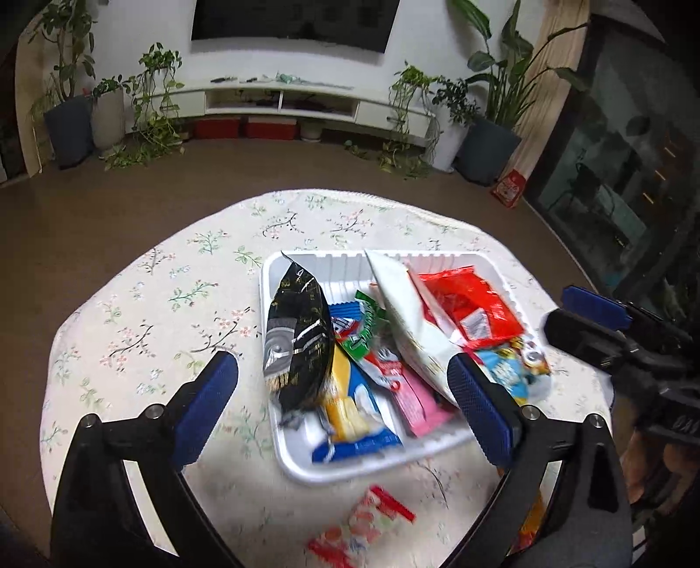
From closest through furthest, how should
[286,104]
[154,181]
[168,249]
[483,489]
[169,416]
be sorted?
[169,416] → [483,489] → [168,249] → [154,181] → [286,104]

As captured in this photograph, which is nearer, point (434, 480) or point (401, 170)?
point (434, 480)

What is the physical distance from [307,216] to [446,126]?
203.7cm

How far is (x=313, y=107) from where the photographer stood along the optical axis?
174.7 centimetres

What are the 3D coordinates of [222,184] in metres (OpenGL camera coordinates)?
(-0.649, 0.530, -1.301)

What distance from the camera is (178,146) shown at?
1.492m

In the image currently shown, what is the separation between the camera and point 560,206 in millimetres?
2043

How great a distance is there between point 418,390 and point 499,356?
9.6 centimetres

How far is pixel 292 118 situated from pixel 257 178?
741 mm

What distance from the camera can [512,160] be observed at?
1.997 meters

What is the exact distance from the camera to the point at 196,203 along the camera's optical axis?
1160 millimetres

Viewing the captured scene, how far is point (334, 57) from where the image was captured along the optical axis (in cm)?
146.9

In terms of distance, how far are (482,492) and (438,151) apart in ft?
7.656

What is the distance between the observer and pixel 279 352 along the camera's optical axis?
0.187 metres

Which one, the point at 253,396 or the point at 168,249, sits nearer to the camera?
the point at 253,396

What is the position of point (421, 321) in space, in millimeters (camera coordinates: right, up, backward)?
(69, -34, -225)

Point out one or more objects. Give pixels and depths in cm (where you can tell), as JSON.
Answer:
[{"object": "tray", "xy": [280, 455], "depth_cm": 15.4}, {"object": "red-and-white packet", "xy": [362, 524]}, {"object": "counter", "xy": [145, 306], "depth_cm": 24.3}]

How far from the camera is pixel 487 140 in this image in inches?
69.78
